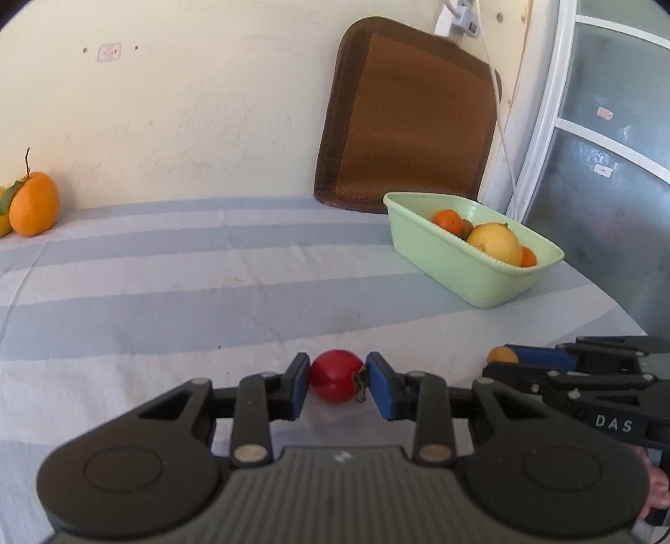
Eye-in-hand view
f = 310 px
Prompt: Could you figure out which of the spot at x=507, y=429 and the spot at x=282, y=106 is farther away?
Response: the spot at x=282, y=106

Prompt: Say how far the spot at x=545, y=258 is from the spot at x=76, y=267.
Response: 0.495m

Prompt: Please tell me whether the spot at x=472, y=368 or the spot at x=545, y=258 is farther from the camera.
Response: the spot at x=545, y=258

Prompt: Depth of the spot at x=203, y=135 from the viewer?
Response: 0.363m

